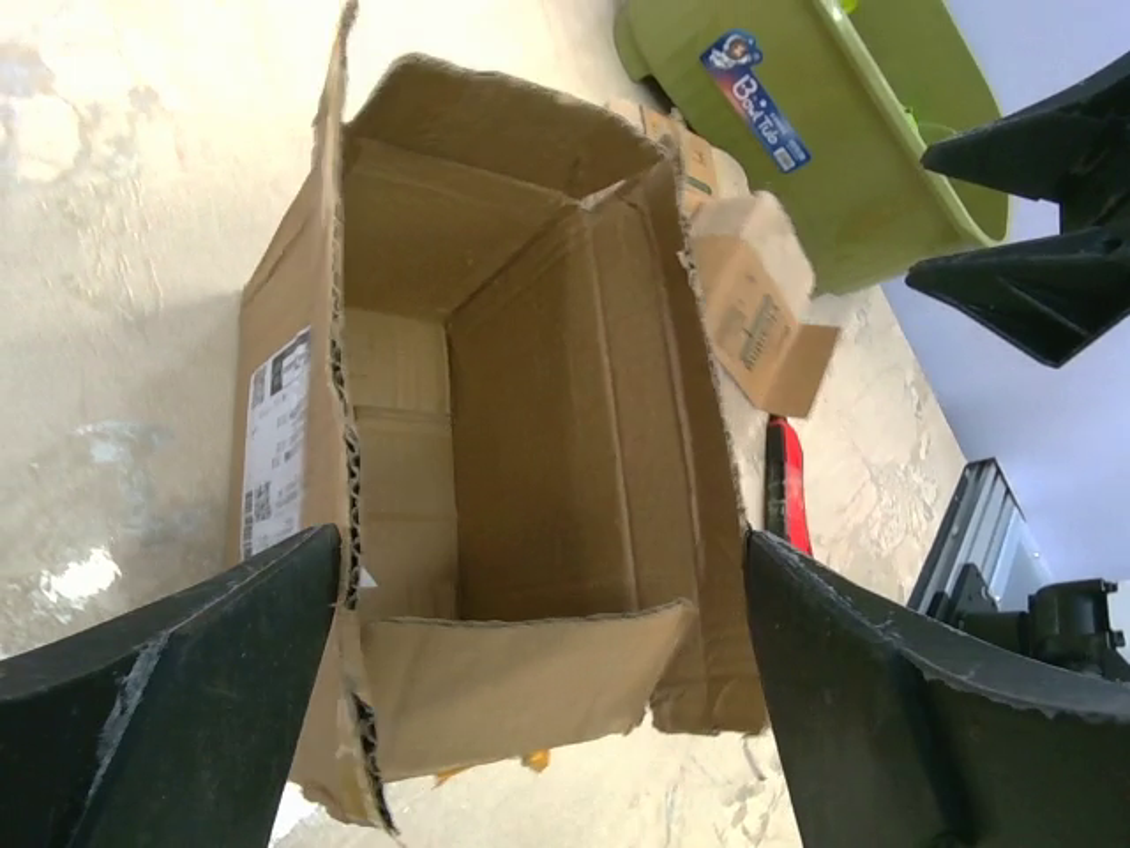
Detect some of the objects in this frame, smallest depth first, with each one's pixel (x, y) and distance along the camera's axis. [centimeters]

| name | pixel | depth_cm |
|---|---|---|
| small cardboard box | [474, 347] | 36.3 |
| small cardboard box | [754, 276] | 45.7 |
| green plastic tub | [823, 108] | 52.2 |
| small cardboard box | [708, 174] | 52.5 |
| red and black tool | [784, 499] | 54.5 |

